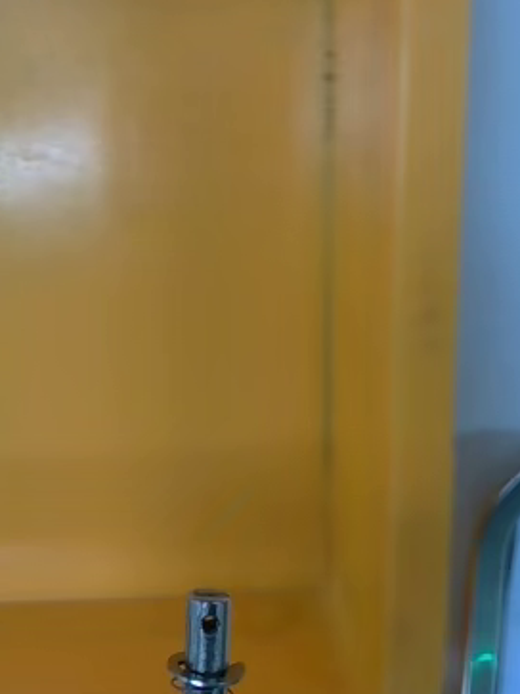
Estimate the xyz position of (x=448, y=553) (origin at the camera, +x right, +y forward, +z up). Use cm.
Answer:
(4.9, 19.7, -5.4)

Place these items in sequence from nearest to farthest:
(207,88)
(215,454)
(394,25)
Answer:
(394,25), (207,88), (215,454)

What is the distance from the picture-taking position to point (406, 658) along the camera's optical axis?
20.2cm

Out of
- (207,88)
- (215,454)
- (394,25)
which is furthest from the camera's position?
(215,454)

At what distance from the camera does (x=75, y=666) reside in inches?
8.98

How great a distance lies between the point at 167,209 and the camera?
0.785 feet

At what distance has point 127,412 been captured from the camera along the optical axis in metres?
0.25

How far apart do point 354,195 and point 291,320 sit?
44 millimetres

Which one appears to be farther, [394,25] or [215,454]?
[215,454]

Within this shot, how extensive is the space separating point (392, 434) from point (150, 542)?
4.34 inches

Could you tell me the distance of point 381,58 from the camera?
0.595 feet

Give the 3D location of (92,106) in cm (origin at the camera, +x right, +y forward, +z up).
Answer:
(-5.1, 23.2, 7.3)

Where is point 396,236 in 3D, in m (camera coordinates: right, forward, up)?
(0.032, 0.180, 0.026)

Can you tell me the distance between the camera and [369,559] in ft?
0.70

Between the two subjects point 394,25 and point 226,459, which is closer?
point 394,25

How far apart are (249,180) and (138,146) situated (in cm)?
3.6

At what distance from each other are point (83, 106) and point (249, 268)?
71 mm

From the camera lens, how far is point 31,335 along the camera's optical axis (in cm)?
24.3

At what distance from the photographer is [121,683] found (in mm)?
221

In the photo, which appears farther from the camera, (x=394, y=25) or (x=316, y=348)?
(x=316, y=348)

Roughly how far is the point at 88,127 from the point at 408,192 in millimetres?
107

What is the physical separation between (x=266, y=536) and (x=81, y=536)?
6.5cm

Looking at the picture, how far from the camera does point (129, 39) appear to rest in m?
0.23
